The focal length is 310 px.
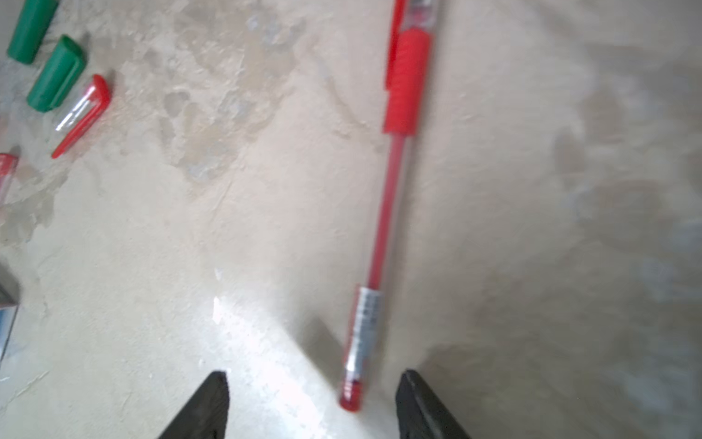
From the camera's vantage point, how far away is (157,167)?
13.7 cm

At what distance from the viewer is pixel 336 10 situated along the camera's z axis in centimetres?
11.5

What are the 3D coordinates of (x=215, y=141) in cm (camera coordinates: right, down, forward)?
(-5.9, -3.1, 12.8)

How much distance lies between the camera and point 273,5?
122mm

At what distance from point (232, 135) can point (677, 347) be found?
14.9 centimetres

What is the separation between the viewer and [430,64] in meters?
0.106

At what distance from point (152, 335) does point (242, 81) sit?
11.4cm

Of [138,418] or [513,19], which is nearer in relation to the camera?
[513,19]

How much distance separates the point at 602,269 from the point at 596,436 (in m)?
0.041

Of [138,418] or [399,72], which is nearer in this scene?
[399,72]

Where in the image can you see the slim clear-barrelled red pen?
(388, 211)

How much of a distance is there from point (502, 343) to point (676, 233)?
0.049m

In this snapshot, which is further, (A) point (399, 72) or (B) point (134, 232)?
(B) point (134, 232)

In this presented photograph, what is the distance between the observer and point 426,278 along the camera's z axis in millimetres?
104

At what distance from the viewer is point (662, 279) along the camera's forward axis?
0.090 metres

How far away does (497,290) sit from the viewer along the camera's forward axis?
0.099 meters

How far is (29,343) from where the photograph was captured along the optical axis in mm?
158

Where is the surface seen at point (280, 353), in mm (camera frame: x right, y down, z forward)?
(-27, 48, 117)

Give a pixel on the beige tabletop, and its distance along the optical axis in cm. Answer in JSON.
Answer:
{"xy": [211, 229], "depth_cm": 12.7}
